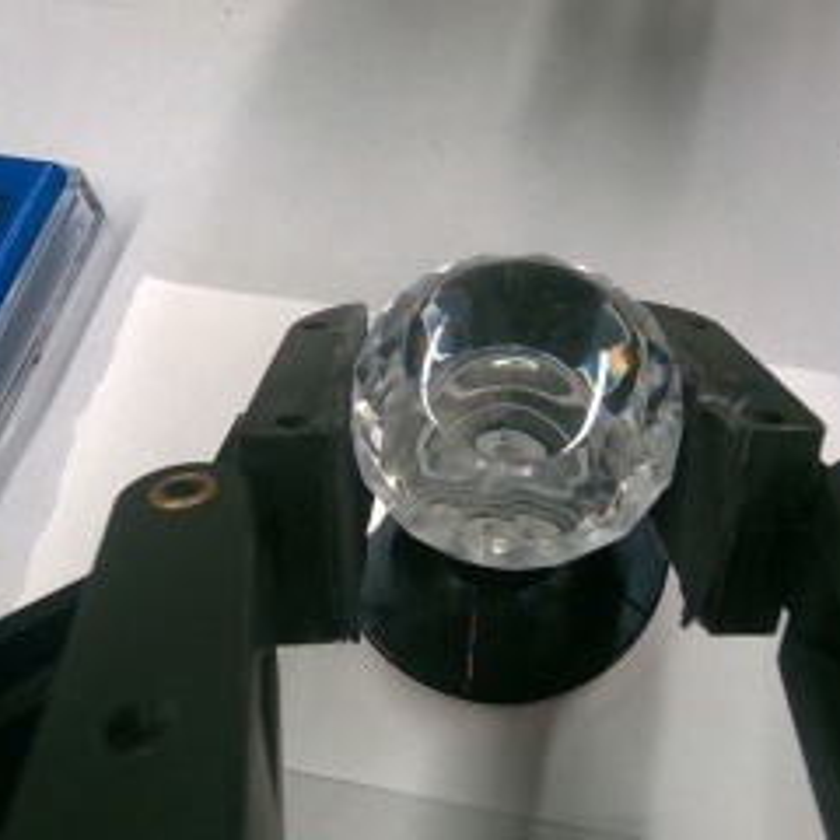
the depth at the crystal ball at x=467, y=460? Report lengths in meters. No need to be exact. 0.08
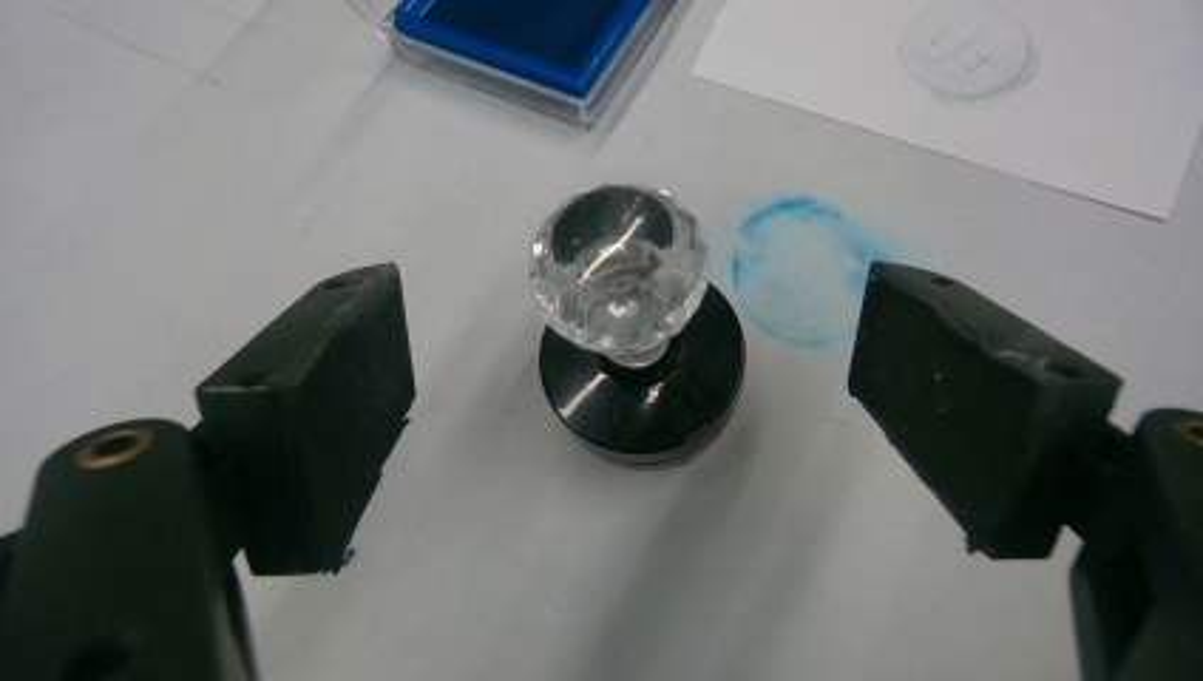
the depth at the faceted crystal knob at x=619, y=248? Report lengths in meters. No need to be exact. 0.11
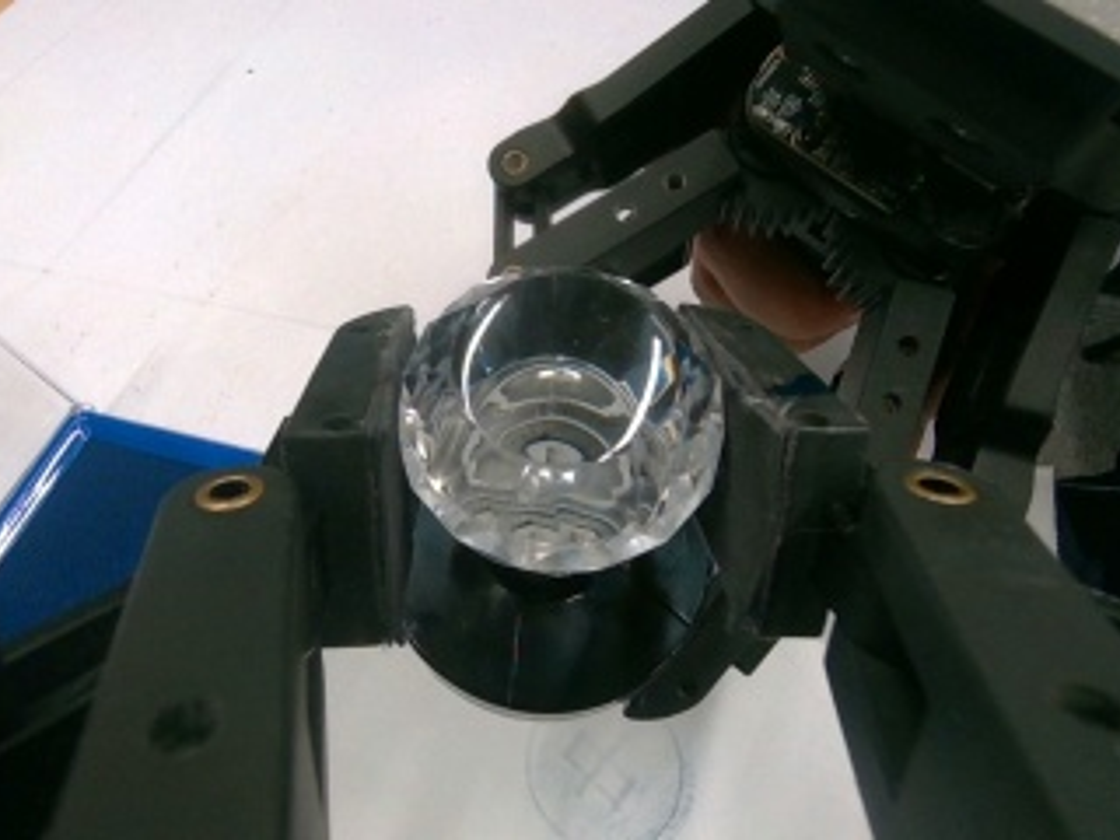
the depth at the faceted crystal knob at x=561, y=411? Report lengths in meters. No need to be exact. 0.08
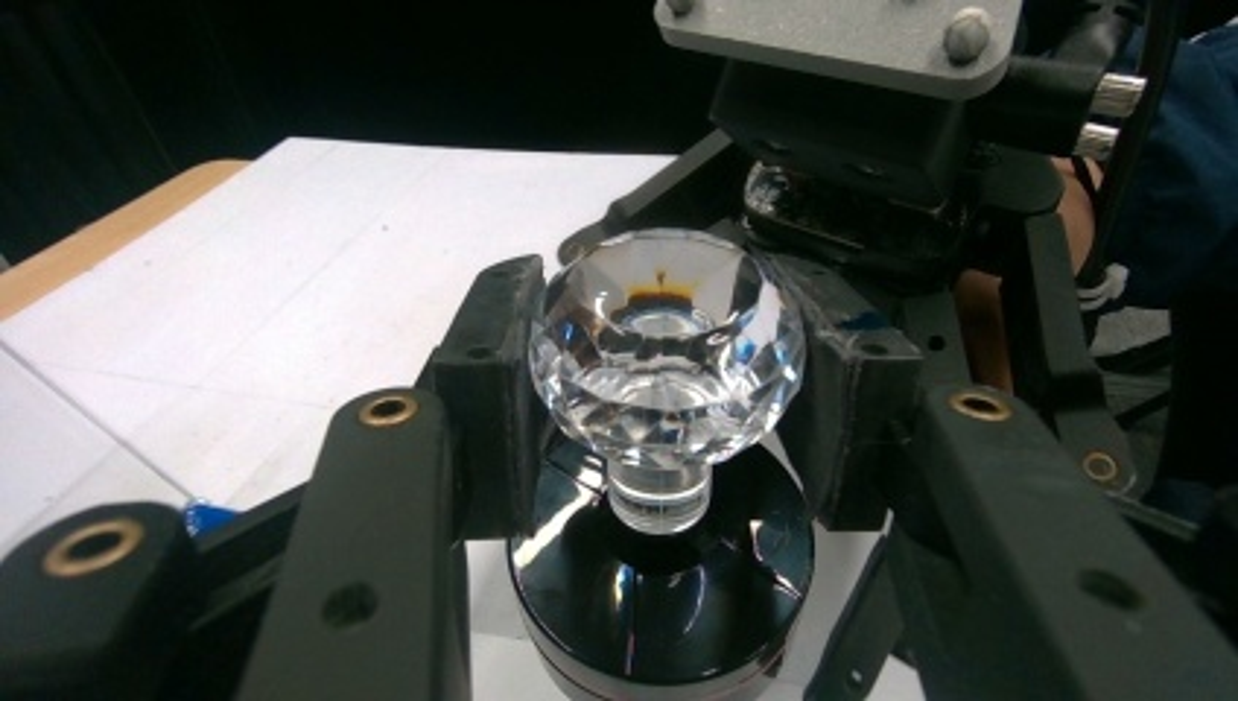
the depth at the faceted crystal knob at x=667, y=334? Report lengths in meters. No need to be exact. 0.08
